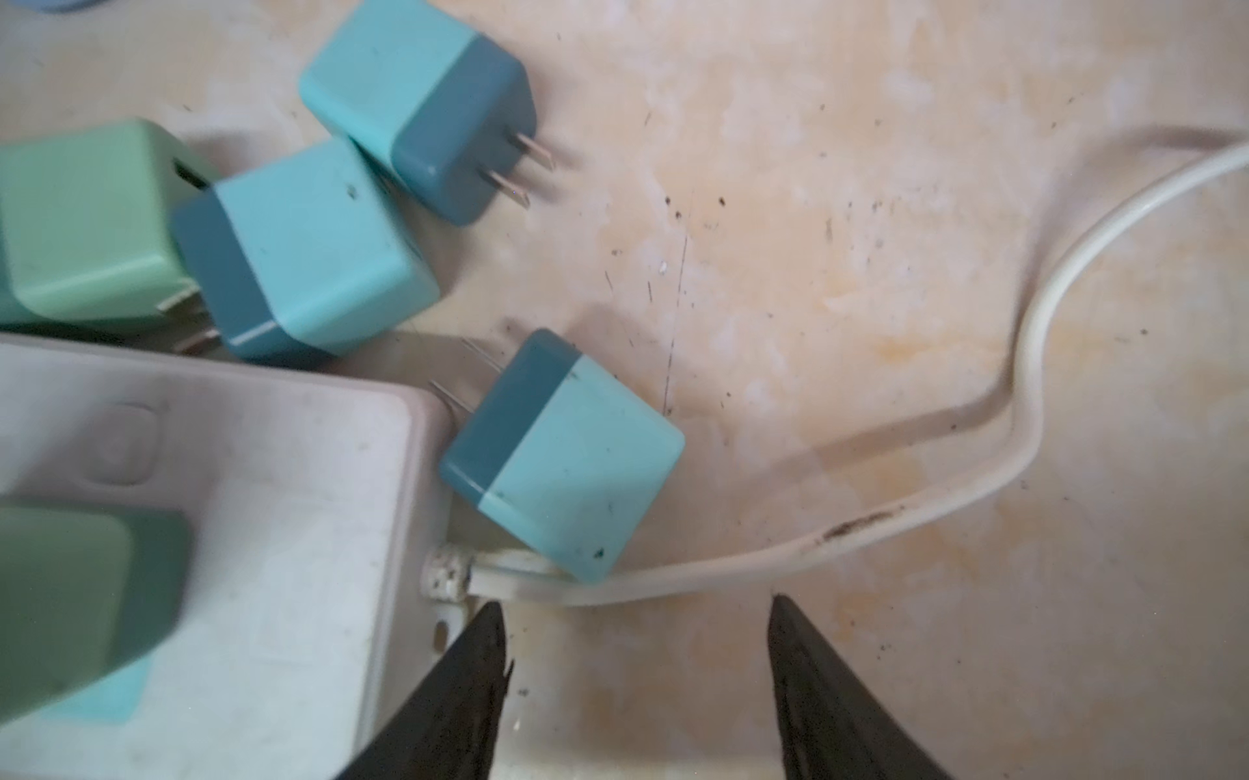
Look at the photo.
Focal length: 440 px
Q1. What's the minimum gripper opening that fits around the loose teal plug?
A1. 4.4 cm

